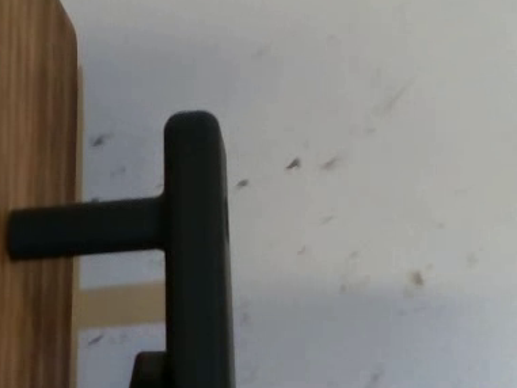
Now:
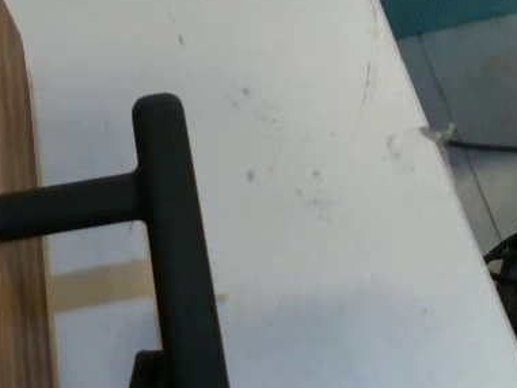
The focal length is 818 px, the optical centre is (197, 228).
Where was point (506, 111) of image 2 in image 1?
out of view
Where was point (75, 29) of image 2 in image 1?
out of view
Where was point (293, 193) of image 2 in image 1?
out of view
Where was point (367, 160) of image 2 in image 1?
out of view
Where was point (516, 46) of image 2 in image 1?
out of view
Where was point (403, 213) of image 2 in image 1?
out of view
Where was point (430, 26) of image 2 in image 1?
out of view
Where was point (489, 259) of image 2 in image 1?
out of view
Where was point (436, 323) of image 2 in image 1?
out of view
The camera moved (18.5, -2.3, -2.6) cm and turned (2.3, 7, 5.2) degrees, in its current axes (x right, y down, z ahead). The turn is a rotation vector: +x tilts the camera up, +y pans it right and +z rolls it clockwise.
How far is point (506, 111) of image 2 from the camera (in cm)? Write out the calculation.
In image 1: out of view, so can't triangulate
Estimated depth ~ 91.0 cm
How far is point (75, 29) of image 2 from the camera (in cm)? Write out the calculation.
In image 1: out of view, so can't triangulate
Estimated depth ~ 32.6 cm
